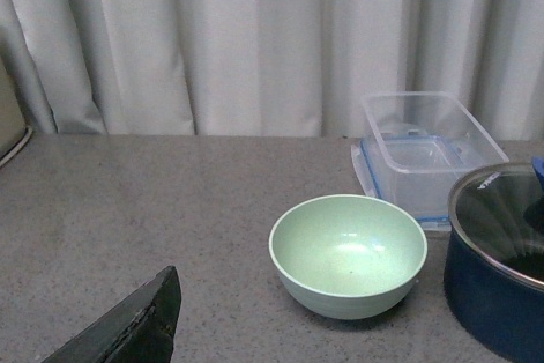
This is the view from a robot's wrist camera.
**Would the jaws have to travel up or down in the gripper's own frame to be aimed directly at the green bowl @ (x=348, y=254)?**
down

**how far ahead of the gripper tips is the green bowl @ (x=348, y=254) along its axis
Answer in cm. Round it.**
approx. 28 cm

